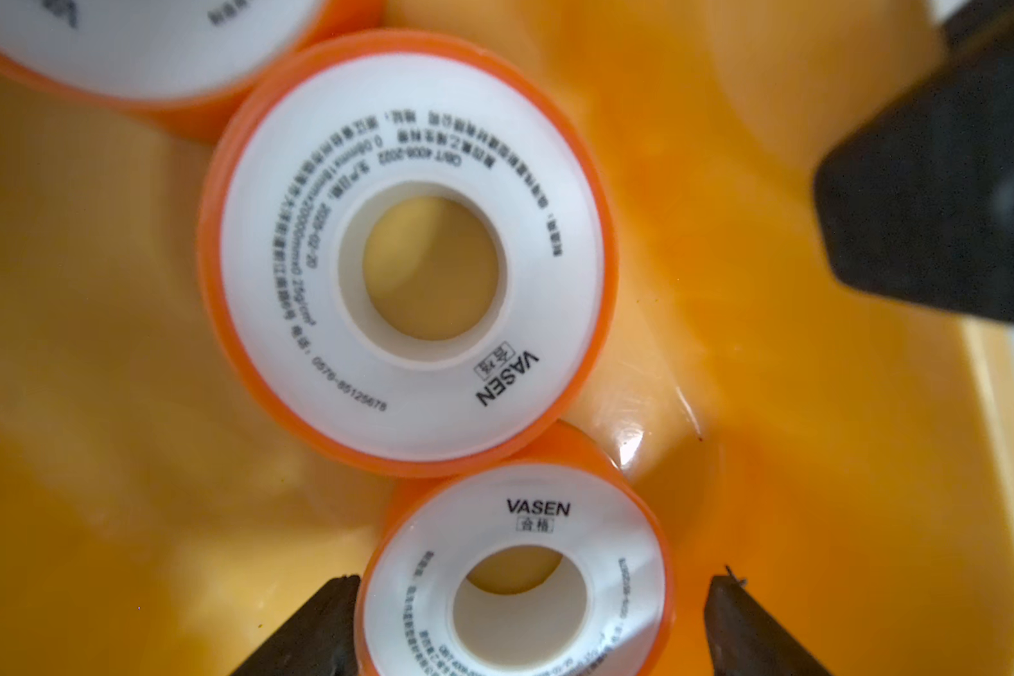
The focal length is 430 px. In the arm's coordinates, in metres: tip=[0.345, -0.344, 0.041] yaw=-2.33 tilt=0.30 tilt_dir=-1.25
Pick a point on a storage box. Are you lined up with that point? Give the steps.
Storage box: at (839, 459)
Where the gripper would land: (524, 606)
Gap right in the picture ≈ 0.059 m
Gap up in the picture ≈ 0.035 m
Picture right, in the arm's axes = (cos(yaw), sin(yaw)) = (cos(-2.33), sin(-2.33)) = (-0.688, -0.725)
Picture up, in the arm's axes = (-sin(yaw), cos(yaw)) = (0.725, -0.688)
Move = gap right × picture right + gap up × picture up = 0.059 × (-0.688, -0.725) + 0.035 × (0.725, -0.688) = (-0.015, -0.067) m
New position = tip + move = (0.345, -0.344) + (-0.015, -0.067) = (0.330, -0.411) m
Distance to move = √((-0.015)² + (-0.067)²) = 0.069 m
Lined up (within 0.02 m)? 0.069 ≥ 0.02, so no
